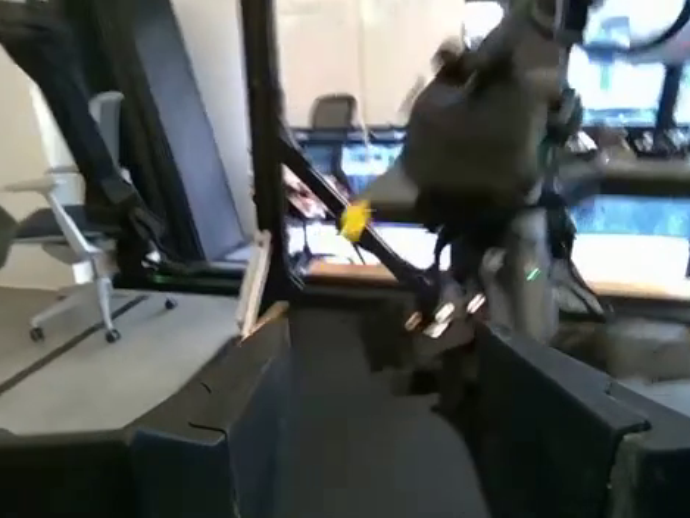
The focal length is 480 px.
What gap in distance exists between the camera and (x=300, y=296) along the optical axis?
0.708 meters

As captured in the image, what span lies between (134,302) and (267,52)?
2608mm

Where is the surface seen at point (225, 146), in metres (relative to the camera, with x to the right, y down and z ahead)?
(-0.862, -0.818, 3.501)

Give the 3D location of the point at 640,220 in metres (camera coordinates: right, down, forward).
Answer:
(1.902, -0.250, 3.011)

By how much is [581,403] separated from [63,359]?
264.2 centimetres

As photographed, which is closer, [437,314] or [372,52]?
[437,314]

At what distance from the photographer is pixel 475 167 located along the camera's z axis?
22.1 centimetres

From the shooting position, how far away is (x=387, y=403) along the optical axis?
1.556 feet

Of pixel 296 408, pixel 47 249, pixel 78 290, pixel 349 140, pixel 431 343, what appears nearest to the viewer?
pixel 431 343

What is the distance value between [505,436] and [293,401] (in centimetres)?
41.8

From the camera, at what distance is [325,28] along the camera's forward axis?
9.989ft

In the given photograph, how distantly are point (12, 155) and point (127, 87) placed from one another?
0.742m

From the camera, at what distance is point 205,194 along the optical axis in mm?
3338

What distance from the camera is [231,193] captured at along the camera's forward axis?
3630 millimetres

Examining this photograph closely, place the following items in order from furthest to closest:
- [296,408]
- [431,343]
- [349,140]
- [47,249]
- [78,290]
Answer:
1. [349,140]
2. [78,290]
3. [47,249]
4. [296,408]
5. [431,343]

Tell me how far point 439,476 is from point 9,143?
121.42 inches

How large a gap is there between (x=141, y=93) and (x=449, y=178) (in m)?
3.149

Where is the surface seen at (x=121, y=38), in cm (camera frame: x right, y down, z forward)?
(-131.1, -129.1, 282.7)

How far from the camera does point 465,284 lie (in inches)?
10.06

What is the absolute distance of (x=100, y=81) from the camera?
2.887 m

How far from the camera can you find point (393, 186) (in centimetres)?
120.0

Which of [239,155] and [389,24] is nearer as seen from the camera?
[389,24]

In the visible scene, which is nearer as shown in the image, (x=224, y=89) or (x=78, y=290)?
(x=78, y=290)
